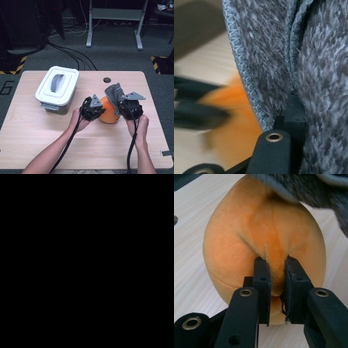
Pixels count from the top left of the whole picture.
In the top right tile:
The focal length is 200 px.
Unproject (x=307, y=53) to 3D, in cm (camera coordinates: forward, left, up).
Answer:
(7.5, -1.7, 1.3)

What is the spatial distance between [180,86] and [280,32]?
0.091 meters

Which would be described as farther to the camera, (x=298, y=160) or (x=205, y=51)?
(x=205, y=51)

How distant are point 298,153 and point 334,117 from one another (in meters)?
0.019

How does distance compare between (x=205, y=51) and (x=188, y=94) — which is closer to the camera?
(x=188, y=94)

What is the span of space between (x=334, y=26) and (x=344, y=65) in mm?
16

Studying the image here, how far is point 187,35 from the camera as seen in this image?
1.253 ft

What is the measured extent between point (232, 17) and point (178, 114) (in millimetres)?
73

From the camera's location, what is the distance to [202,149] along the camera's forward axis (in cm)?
25.5

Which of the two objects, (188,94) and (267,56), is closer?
(267,56)

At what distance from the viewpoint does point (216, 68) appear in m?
0.331

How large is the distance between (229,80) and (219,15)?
165 mm

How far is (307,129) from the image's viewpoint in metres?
0.069

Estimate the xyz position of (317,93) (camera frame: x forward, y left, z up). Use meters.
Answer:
(0.069, -0.020, -0.002)

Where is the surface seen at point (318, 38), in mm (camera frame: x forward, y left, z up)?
(74, -21, 18)

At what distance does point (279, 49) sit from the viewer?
0.091 m

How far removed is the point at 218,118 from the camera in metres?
0.147

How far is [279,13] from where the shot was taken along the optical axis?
0.091 m

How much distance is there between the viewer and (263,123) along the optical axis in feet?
0.302

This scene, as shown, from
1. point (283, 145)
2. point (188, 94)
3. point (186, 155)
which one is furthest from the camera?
point (186, 155)

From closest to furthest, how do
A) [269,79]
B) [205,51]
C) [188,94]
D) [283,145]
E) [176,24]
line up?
1. [283,145]
2. [269,79]
3. [188,94]
4. [205,51]
5. [176,24]

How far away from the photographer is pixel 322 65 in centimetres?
7.1

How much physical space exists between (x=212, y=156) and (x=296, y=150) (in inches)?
7.76
